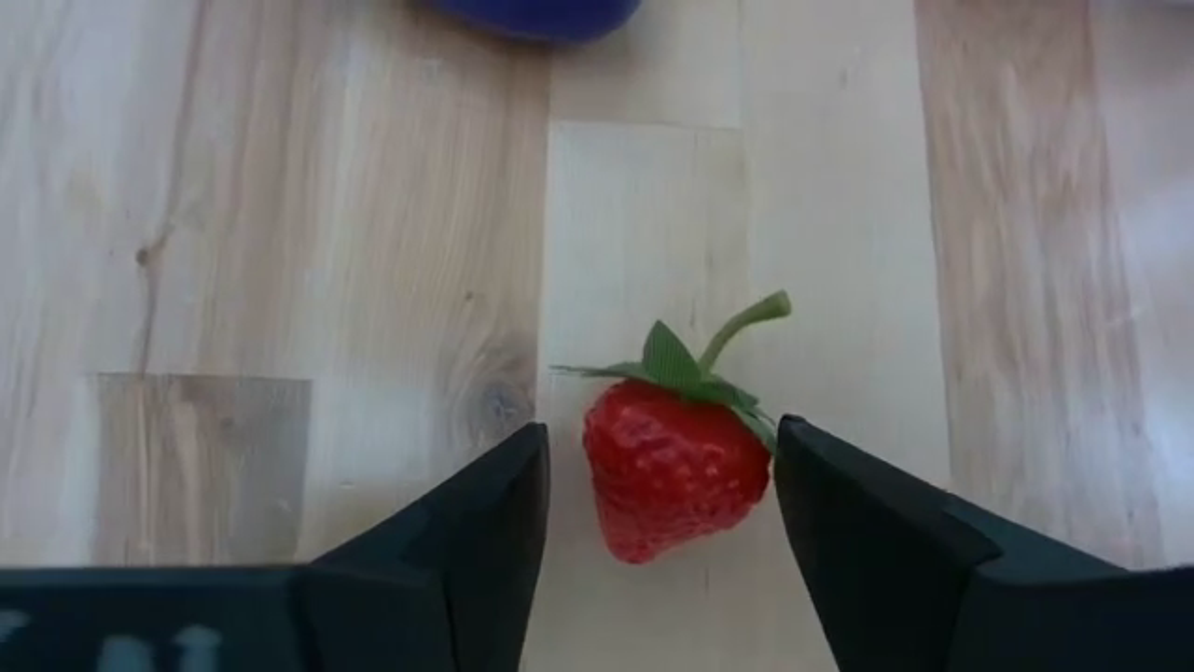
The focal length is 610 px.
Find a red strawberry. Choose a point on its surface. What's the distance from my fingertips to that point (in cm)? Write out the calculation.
Where the fingertips would meet: at (659, 448), depth ≈ 11.0 cm
Red strawberry: at (676, 471), depth ≈ 9.2 cm
Ahead = object depth - fingertip depth = 9.2 - 11.0 = -1.8 cm
Right of the fingertips ≈ 0.1 cm
Down from the fingertips ≈ 0.1 cm
Distance = √(ahead² + right² + down²) = √((-1.8)² + 0.1² + 0.1²) = 1.8 cm
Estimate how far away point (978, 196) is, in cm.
13.8
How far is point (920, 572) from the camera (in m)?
0.064
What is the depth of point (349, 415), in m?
0.118
